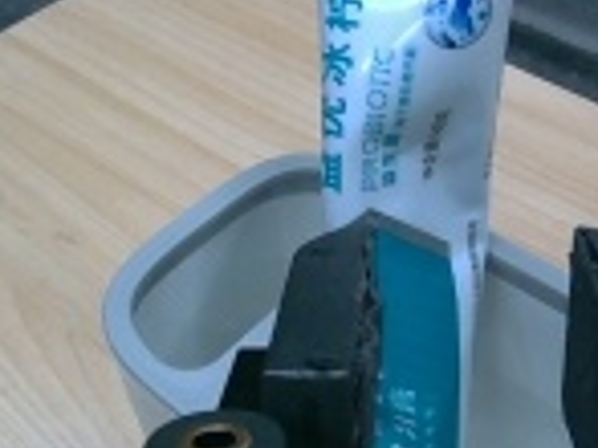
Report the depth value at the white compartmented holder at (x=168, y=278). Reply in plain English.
The white compartmented holder at (x=168, y=278) has a depth from the camera of 20.8 cm.
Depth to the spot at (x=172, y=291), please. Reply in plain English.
The camera sees the spot at (x=172, y=291) at a depth of 21.1 cm.
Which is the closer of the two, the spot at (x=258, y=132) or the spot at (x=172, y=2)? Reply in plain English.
The spot at (x=258, y=132) and the spot at (x=172, y=2) differ in depth, and the closer of them is the spot at (x=258, y=132).
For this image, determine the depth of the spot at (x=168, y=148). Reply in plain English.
The z-distance from the camera to the spot at (x=168, y=148) is 39.5 cm.
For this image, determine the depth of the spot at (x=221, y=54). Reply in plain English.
Looking through the camera, the spot at (x=221, y=54) is about 44.1 cm away.
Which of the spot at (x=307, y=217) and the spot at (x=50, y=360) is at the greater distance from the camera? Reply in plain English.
As for the spot at (x=307, y=217) and the spot at (x=50, y=360), the farther away is the spot at (x=50, y=360).
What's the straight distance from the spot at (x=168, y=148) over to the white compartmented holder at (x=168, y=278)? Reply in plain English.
The segment joining the spot at (x=168, y=148) and the white compartmented holder at (x=168, y=278) has a length of 19.4 cm.
